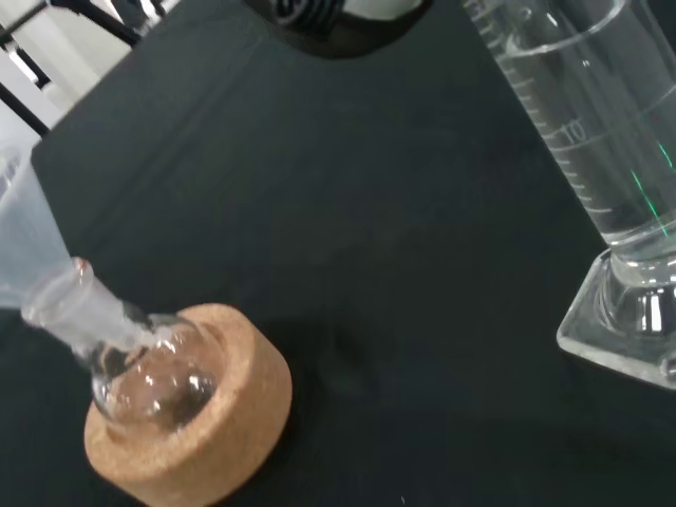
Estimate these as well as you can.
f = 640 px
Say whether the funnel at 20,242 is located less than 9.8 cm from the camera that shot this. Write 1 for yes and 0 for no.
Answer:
0
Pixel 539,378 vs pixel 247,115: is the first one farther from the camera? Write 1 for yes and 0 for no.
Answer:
0
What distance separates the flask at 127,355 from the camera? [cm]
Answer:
around 23.5 cm
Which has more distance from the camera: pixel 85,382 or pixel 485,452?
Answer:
pixel 85,382
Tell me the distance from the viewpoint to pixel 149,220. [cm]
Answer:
around 42.8 cm
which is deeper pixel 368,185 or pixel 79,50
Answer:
pixel 79,50
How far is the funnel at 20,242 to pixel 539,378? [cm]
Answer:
around 16.9 cm
